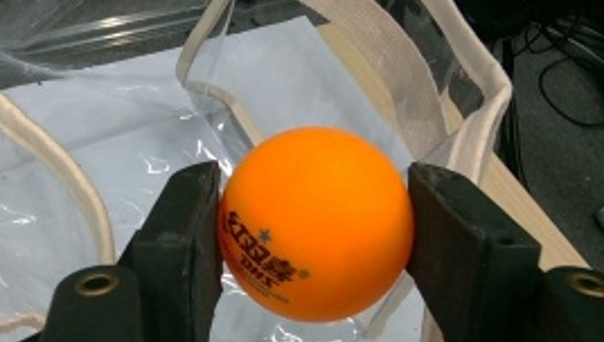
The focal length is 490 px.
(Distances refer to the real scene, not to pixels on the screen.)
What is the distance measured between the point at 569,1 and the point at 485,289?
1877 mm

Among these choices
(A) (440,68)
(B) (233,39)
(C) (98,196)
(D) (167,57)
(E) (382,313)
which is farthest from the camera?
(B) (233,39)

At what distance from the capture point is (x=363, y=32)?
0.271m

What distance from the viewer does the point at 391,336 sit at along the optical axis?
32.3 cm

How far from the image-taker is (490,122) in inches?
6.10

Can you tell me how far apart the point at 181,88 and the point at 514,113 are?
1247 millimetres

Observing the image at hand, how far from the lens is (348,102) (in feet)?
1.403

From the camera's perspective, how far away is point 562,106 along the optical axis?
1.479 metres

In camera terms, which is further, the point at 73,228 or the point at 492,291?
the point at 73,228

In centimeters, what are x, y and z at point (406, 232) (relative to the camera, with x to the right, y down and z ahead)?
(1.8, 1.0, 8.4)

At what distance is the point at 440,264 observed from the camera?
0.268 feet

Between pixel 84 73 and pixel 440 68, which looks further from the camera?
pixel 84 73

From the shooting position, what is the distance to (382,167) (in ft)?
0.268

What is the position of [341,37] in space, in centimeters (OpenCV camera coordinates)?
(3.7, -12.9, 47.4)

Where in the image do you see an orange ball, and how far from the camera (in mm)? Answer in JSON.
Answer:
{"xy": [316, 221], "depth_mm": 73}

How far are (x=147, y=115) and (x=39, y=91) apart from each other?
0.080 metres

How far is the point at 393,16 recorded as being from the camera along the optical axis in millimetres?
252
